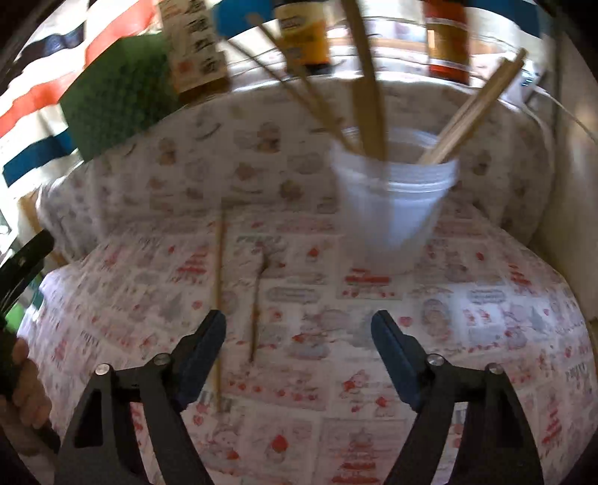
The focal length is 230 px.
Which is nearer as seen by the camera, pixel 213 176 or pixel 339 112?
pixel 339 112

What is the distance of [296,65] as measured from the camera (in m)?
0.126

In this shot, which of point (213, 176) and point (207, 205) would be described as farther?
point (207, 205)

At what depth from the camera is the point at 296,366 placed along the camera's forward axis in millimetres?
145

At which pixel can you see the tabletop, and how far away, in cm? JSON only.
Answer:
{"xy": [467, 317], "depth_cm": 14.4}

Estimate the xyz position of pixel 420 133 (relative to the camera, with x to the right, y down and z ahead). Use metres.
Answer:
(0.107, -0.105, 0.162)

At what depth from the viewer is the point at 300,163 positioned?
249mm

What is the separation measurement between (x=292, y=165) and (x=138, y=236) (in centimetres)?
25.8

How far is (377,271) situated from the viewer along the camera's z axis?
19.2cm

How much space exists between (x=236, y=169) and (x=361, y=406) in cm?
26.8

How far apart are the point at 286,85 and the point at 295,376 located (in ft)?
0.661

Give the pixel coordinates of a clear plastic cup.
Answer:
[392, 202]

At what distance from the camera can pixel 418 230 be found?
152mm

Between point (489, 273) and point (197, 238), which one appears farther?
point (197, 238)

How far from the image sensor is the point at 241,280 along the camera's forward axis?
20.7 cm

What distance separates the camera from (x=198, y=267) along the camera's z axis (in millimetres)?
228

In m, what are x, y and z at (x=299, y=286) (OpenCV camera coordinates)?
(0.001, 0.030, 0.194)

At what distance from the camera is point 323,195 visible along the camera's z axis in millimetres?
276

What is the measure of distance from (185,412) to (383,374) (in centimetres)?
14.3
